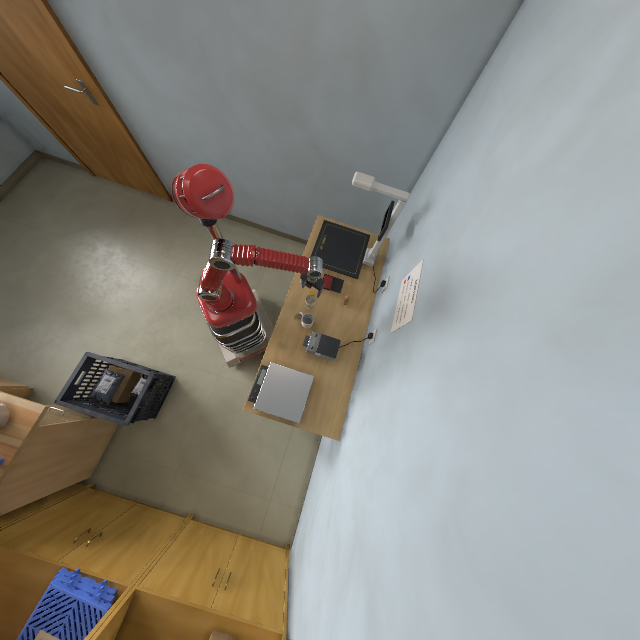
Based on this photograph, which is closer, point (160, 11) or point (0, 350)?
point (160, 11)

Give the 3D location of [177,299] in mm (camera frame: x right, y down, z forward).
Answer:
(-1421, -204, 2319)

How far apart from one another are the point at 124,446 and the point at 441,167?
9.756 feet

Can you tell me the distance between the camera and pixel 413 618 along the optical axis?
0.454 metres

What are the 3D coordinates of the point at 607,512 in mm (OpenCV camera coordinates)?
(309, 207, 250)

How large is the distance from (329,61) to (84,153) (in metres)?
2.694

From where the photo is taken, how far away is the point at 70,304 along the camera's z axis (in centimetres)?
219.6

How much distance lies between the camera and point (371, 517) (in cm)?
74.0

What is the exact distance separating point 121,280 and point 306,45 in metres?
2.434

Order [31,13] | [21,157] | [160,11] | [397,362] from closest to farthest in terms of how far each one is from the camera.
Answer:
1. [397,362]
2. [160,11]
3. [31,13]
4. [21,157]

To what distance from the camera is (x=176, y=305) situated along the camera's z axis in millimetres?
2301

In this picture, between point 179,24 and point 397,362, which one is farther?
point 179,24

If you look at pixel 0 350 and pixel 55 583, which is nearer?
pixel 55 583

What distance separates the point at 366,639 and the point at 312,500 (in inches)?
45.31

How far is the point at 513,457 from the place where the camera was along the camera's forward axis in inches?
14.39

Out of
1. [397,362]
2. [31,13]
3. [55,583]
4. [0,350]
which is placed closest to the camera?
[397,362]

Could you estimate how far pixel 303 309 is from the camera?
1.586 metres

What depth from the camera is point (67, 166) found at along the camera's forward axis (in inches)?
103.13

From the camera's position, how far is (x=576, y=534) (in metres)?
0.268

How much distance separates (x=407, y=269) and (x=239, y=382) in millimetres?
1751

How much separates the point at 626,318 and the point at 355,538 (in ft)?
3.112

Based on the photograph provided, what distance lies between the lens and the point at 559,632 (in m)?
0.256

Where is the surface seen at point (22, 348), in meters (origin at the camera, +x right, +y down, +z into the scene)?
(-2.618, 0.251, 2.047)
